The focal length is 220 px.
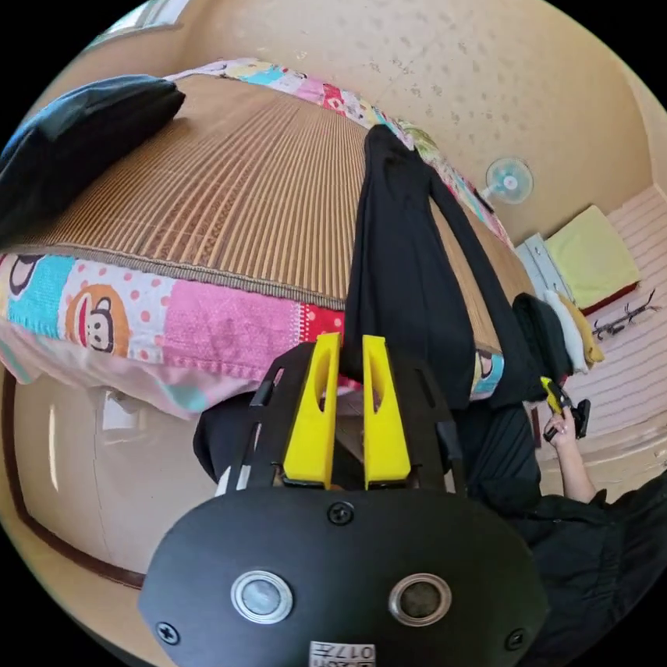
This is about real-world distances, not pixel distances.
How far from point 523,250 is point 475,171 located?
116.5cm

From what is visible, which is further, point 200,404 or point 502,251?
point 502,251

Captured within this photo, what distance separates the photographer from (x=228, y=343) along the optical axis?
201 millimetres

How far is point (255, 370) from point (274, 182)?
0.293 meters

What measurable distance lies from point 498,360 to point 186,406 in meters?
0.597

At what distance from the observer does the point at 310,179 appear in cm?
34.2

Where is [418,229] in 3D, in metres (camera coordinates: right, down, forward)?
(0.167, -0.210, 0.395)

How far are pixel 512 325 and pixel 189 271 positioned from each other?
25.67 inches

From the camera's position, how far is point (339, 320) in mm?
256

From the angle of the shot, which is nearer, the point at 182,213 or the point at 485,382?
the point at 182,213

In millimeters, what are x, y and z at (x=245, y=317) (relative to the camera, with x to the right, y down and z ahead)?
(-86, -15, 207)

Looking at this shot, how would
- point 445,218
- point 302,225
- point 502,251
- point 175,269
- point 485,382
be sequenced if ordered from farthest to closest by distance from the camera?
point 502,251, point 445,218, point 485,382, point 302,225, point 175,269

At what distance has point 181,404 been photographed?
0.242 meters

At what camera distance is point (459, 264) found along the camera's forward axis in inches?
19.44

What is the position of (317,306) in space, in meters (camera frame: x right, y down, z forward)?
(-0.018, -0.030, 0.252)

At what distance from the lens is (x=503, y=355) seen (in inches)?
16.74

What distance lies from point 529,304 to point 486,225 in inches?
25.81

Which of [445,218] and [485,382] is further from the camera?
[445,218]

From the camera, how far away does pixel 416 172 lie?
57.6 centimetres

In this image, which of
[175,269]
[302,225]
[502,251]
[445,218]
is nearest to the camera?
[175,269]

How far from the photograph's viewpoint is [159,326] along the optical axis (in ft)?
0.551

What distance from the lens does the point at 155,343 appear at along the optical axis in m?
0.168

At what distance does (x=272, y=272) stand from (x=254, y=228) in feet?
0.232
